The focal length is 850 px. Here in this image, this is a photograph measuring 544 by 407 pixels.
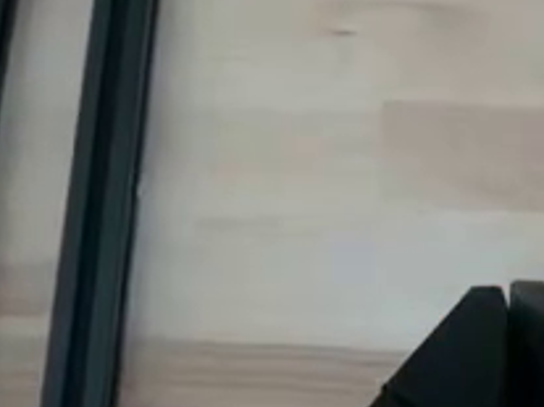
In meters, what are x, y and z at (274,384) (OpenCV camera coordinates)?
(0.002, 0.063, 0.305)

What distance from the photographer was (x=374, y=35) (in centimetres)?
34.7

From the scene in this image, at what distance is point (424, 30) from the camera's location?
1.137 ft

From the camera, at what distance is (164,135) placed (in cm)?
33.4

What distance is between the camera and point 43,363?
30.7 cm

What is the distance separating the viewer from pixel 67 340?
0.293 meters

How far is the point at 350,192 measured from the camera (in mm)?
325

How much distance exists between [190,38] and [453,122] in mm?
109

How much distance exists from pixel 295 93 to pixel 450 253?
8.8 centimetres

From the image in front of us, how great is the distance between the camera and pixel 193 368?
0.308 m

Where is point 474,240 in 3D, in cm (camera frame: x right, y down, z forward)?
(7.8, 1.4, 31.9)

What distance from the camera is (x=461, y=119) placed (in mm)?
333

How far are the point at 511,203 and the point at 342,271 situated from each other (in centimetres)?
7.1

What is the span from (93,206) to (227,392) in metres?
0.080

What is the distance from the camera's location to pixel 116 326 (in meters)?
0.298

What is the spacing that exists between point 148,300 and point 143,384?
29 millimetres

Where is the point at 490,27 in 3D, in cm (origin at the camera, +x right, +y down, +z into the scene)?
(9.2, -7.4, 34.7)
